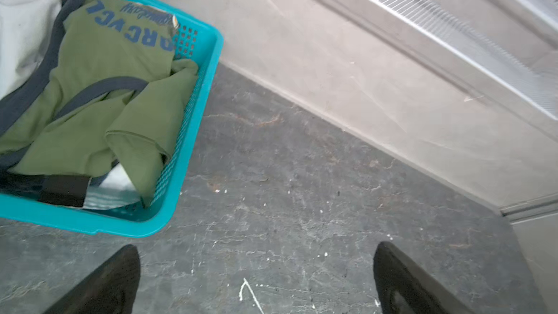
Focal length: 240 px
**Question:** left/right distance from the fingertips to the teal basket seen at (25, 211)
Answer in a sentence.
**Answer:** The sideways correction needed to align the end effector with the teal basket seen at (25, 211) is 20.2 cm to the left.

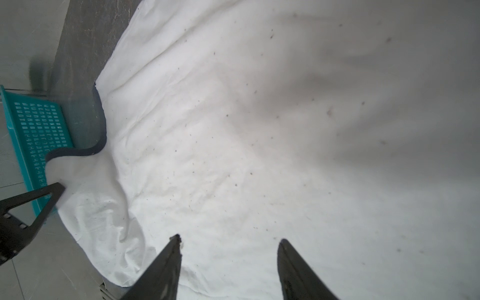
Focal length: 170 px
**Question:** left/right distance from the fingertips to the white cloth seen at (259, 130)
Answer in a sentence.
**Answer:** The sideways correction needed to align the end effector with the white cloth seen at (259, 130) is 2.3 cm to the right.

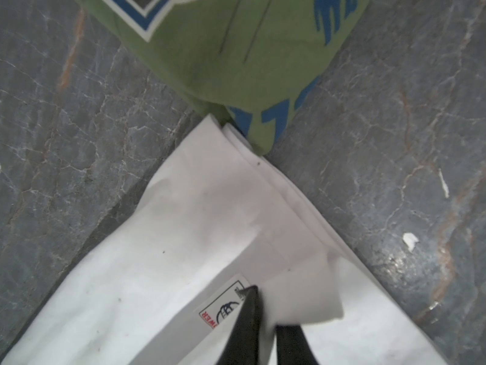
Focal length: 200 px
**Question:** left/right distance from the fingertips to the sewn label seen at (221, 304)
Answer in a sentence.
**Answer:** The sideways correction needed to align the end effector with the sewn label seen at (221, 304) is 3.3 cm to the left.

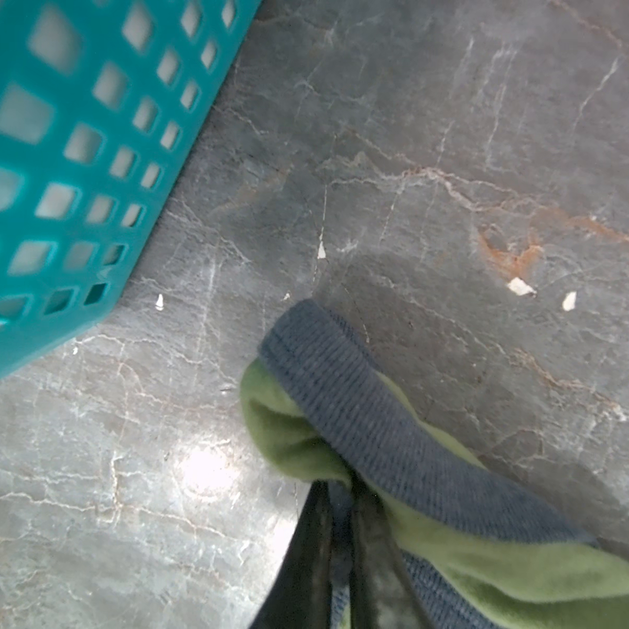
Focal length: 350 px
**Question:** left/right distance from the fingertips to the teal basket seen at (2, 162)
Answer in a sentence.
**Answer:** The sideways correction needed to align the end effector with the teal basket seen at (2, 162) is 5.0 cm to the left.

